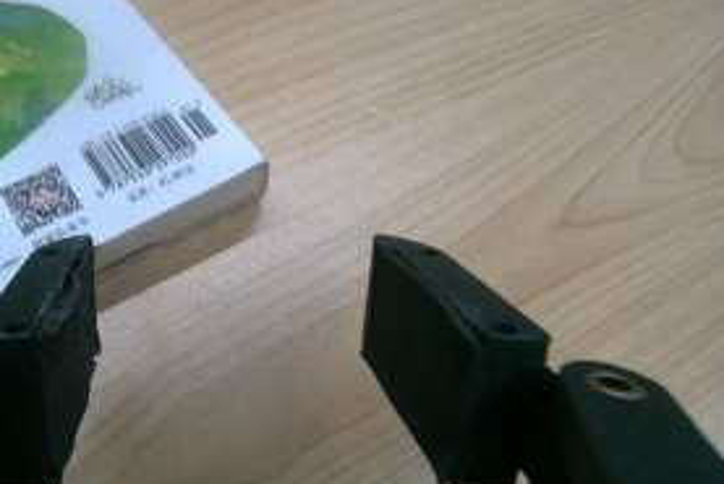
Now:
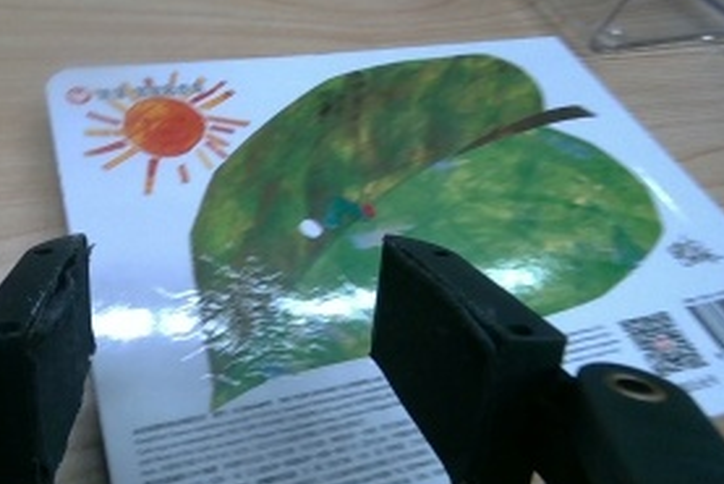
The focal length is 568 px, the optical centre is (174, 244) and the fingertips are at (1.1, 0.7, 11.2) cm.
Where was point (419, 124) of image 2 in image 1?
out of view
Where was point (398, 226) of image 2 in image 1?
out of view
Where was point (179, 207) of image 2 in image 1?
out of view
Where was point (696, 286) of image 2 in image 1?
[101, 125]
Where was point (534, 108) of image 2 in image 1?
out of view
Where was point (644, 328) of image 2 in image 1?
[27, 188]
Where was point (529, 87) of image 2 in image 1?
out of view
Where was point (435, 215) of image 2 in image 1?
out of view
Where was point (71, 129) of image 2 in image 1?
out of view
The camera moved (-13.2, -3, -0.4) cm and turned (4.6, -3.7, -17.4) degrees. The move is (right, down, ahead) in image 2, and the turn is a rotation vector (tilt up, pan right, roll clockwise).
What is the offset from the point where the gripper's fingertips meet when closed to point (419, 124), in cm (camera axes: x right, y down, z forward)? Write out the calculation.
Match in image 1: out of view, so can't triangulate
Estimated depth ≈ 16.3 cm
Right of the camera = (x - centre x) * depth / focal length = (419 - 174) * 16.3 / 568 = 7.0 cm
Down from the camera = (y - centre y) * depth / focal length = (124 - 244) * 16.3 / 568 = -3.4 cm
Offset = (right, down, depth) - fingertips = (7.0, -3.4, 16.3) - (1.1, 0.7, 11.2) = (5.9, -4.1, 5.1) cm
Would the fingertips close on that exact spot? no
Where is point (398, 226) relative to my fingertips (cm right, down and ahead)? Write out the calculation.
Match in image 1: out of view, so can't triangulate
Estimated depth ≈ 14.2 cm
Right of the camera = (x - centre x) * depth / focal length = (398 - 174) * 14.2 / 568 = 5.6 cm
Down from the camera = (y - centre y) * depth / focal length = (226 - 244) * 14.2 / 568 = -0.5 cm
Offset = (right, down, depth) - fingertips = (5.6, -0.5, 14.2) - (1.1, 0.7, 11.2) = (4.5, -1.2, 3.0) cm
Would the fingertips close on that exact spot? no
